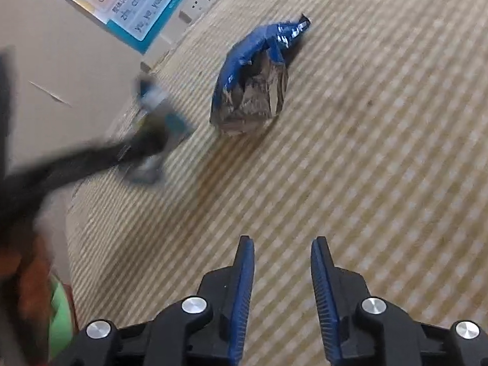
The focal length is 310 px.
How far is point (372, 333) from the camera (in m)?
0.07
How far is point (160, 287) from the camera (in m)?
0.22
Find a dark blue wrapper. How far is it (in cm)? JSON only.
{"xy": [253, 82], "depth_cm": 20.8}
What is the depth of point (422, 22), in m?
0.19
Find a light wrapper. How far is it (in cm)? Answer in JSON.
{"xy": [174, 124], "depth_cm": 21.3}
